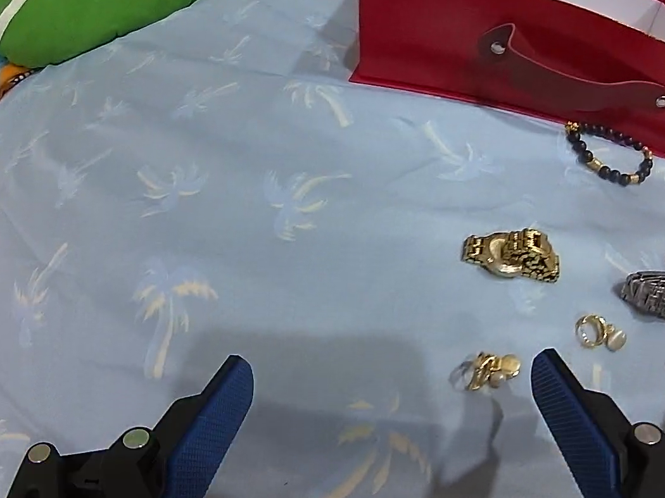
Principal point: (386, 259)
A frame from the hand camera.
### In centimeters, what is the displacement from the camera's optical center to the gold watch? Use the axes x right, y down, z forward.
5.4, 0.4, 16.6

